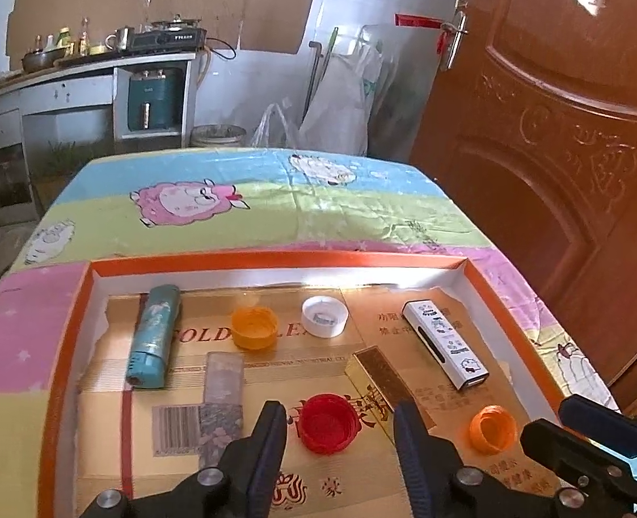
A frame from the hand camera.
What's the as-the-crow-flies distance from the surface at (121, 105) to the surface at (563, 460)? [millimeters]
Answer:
1717 millimeters
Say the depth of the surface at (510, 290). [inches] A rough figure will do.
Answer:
Roughly 13 inches.
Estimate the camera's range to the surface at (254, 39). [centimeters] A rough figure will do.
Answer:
Somewhere near 160 centimeters.
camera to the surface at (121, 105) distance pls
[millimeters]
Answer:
It's about 1266 millimeters away.
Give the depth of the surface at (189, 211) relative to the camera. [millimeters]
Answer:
The depth is 335 millimeters.
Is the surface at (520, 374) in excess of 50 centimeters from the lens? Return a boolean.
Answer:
false
